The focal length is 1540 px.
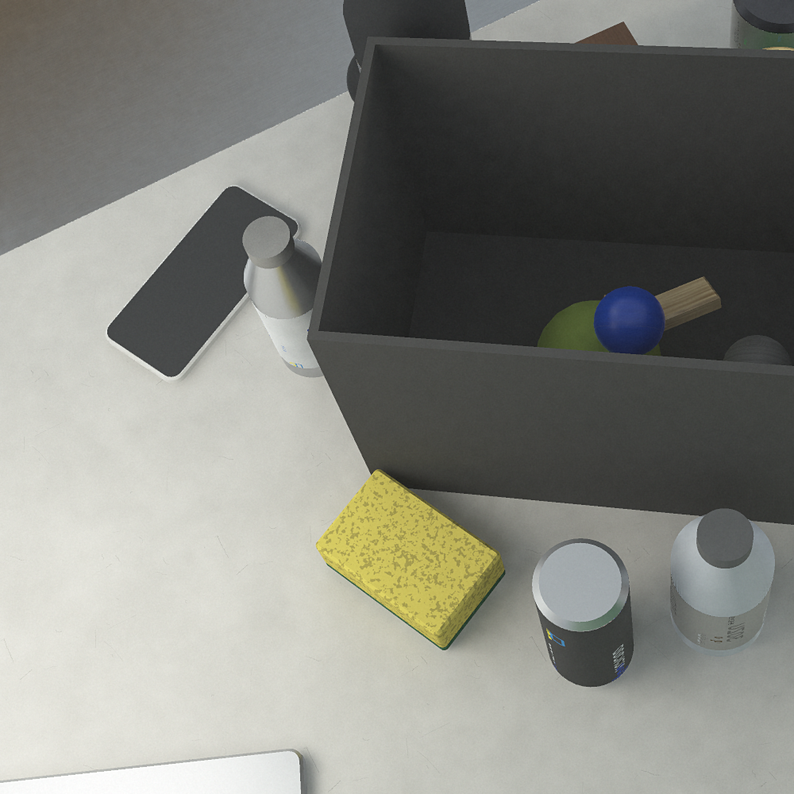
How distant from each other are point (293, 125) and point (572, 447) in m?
0.39

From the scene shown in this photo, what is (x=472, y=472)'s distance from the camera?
38.51 inches

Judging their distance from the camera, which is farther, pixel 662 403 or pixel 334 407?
pixel 334 407

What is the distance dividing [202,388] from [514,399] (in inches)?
11.75

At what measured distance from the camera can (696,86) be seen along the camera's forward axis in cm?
89.4

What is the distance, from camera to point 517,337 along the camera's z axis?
1054mm

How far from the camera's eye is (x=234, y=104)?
2.13 m

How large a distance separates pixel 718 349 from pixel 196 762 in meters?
0.43

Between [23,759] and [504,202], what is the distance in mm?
485

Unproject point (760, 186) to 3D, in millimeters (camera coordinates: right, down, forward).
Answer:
(231, -134, 979)

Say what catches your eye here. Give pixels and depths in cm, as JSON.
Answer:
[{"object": "ball", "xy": [629, 321], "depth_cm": 90.7}, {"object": "phone", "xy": [193, 289], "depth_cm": 110.5}]

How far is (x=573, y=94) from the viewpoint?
3.019 ft

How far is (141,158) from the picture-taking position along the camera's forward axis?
2.12 metres

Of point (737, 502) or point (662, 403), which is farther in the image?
point (737, 502)

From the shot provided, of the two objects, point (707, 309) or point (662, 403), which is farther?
point (707, 309)

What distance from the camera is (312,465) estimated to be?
3.420 ft

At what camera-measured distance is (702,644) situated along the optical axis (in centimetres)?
92.9

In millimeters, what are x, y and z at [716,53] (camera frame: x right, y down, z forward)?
(180, -193, 865)
